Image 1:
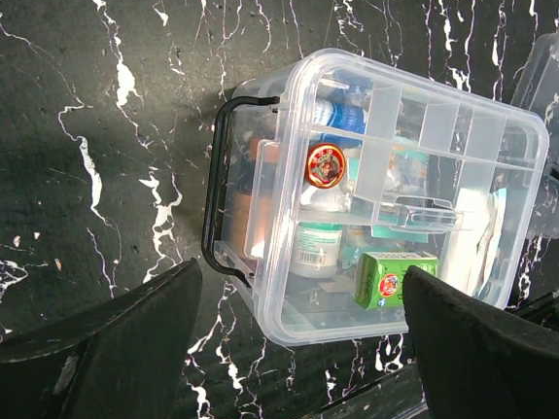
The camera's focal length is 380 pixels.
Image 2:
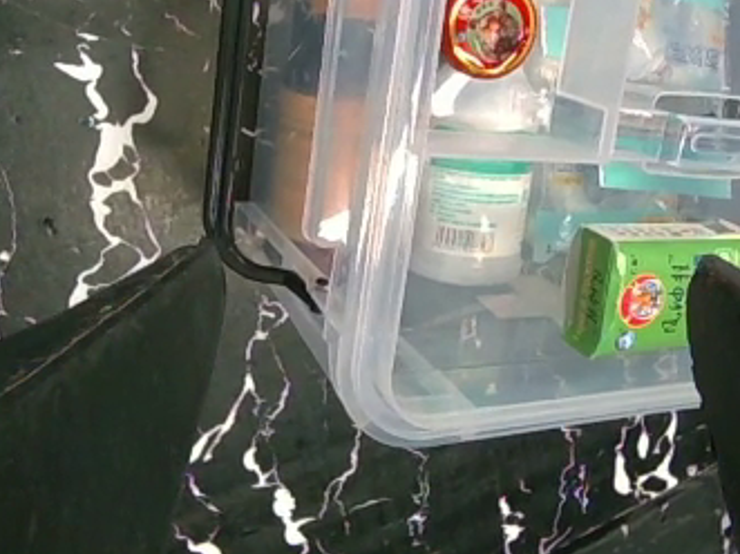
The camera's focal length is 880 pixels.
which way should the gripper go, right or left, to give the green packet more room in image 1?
left
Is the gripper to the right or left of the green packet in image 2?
left
